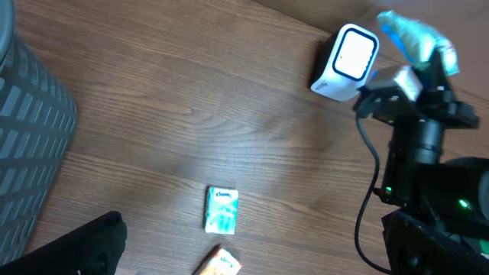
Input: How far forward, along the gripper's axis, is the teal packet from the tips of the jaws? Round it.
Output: Around 0.25m
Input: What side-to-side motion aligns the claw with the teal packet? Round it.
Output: 0.04m left
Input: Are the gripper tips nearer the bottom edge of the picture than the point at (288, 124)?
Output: Yes
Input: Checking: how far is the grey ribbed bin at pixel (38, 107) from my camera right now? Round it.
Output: Around 0.25m
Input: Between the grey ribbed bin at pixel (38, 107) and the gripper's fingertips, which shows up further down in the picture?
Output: The gripper's fingertips
